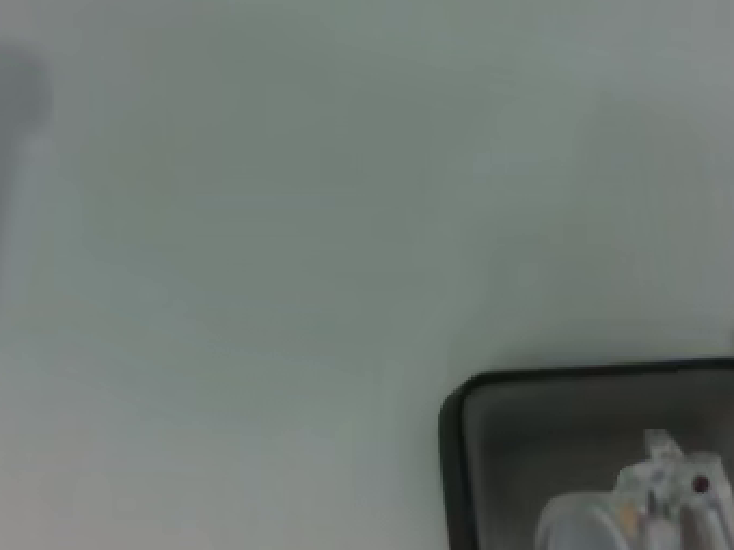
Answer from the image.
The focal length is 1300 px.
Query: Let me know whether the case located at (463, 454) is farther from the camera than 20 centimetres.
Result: yes
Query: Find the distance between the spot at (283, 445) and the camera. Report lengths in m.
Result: around 0.271 metres
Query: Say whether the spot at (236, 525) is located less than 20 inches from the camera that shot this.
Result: yes
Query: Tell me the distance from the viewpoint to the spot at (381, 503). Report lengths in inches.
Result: around 10.7 inches
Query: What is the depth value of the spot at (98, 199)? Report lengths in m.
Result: around 0.276 metres
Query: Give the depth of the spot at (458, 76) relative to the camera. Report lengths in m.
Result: around 0.304 metres
